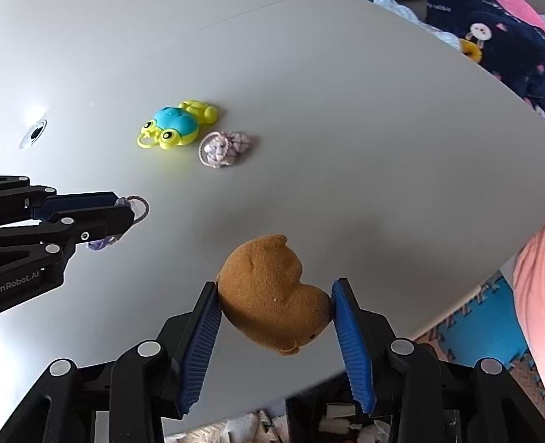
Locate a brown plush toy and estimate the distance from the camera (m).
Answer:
(271,292), 0.105 m

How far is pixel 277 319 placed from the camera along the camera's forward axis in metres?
0.103

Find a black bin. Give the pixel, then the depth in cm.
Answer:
[342, 438], 65.4 cm

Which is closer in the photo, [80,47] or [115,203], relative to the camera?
[115,203]

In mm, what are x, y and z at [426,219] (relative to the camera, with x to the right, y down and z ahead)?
(105, -1, 194)

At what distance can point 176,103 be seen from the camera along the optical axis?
1.027 ft

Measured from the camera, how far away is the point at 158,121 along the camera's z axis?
0.856ft

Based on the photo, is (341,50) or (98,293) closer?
(98,293)

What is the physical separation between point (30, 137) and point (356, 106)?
48.7 centimetres

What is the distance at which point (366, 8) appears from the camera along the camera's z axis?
1.198 ft

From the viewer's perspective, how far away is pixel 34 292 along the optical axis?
97 millimetres

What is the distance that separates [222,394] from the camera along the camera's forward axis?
165 millimetres

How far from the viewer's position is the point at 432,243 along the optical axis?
0.185 m

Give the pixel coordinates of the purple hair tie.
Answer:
(138, 206)

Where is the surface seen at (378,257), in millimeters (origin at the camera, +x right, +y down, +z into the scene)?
(68, 23, 189)

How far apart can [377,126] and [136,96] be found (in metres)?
0.291

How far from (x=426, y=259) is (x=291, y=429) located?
22.28 inches

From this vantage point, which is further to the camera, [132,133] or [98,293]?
[132,133]

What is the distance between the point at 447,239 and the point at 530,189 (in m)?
0.098

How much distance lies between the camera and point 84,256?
234mm
